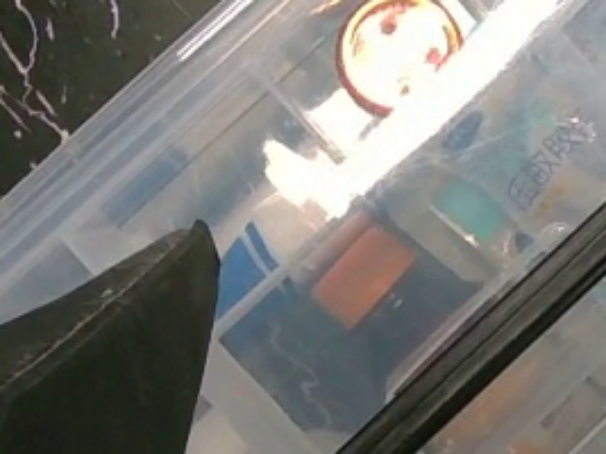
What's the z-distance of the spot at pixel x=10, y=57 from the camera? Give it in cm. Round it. about 30 centimeters
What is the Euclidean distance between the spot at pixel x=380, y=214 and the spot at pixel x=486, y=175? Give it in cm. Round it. about 2 centimeters
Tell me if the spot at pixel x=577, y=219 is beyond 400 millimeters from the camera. no
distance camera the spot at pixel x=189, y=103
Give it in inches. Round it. about 6 inches
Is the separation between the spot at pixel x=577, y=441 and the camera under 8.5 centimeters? no
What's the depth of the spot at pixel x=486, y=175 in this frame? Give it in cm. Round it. about 15 centimeters
